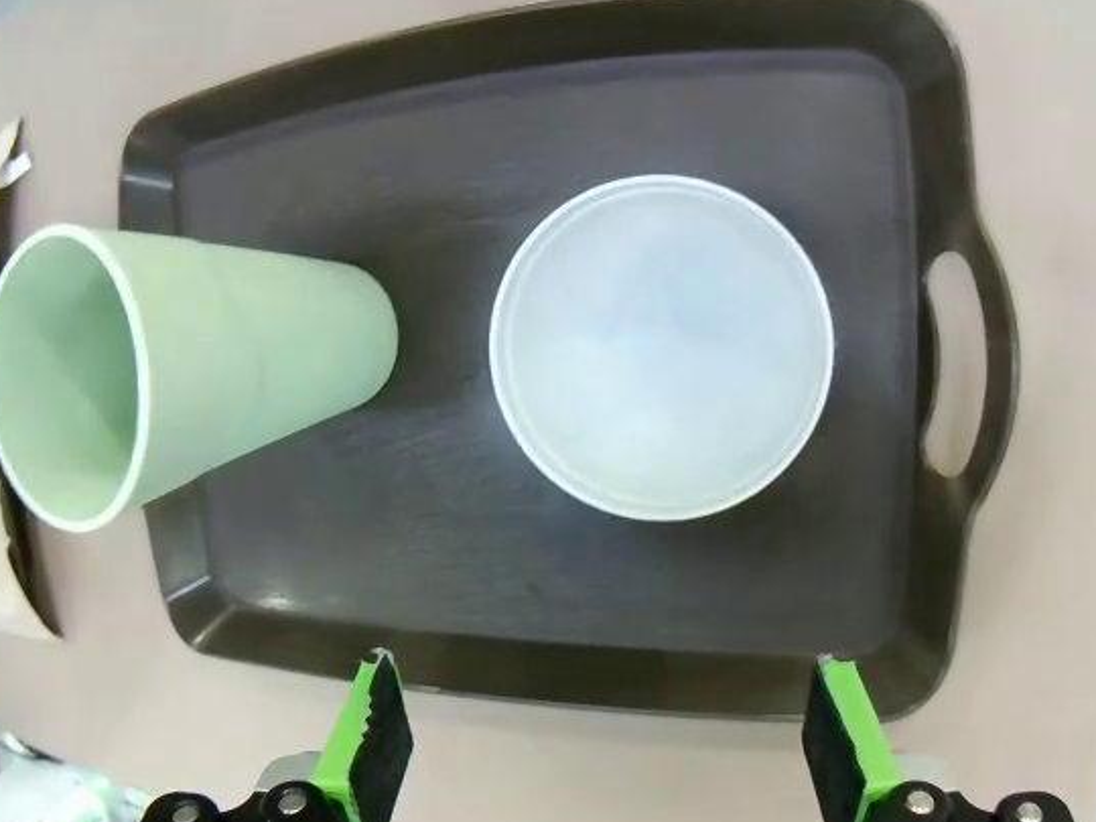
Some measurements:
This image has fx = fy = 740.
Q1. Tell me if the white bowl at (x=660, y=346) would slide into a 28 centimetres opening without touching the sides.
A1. yes

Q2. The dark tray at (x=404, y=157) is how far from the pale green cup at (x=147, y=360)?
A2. 17.9 centimetres

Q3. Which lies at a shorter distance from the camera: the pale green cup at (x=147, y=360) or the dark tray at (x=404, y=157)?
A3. the pale green cup

